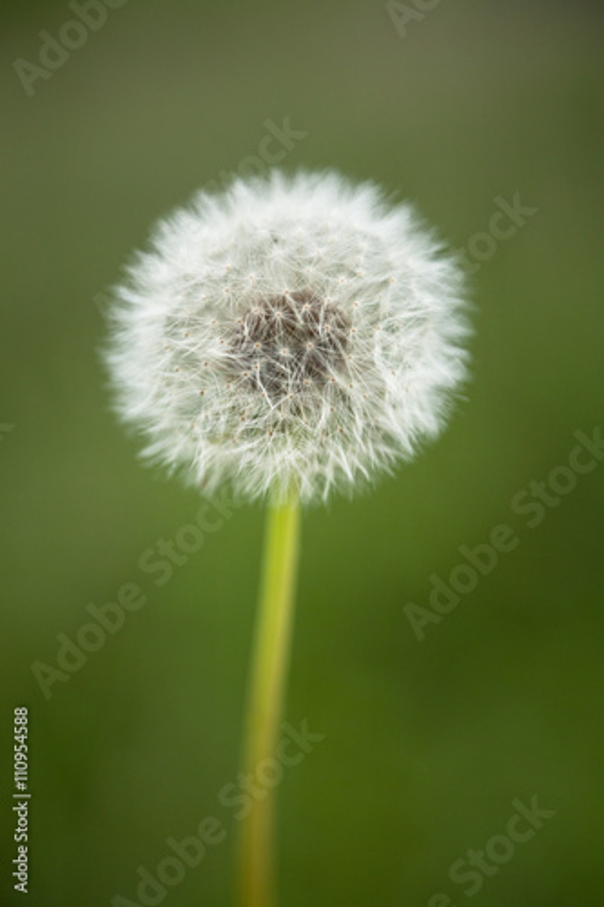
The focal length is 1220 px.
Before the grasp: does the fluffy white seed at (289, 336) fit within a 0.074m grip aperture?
yes

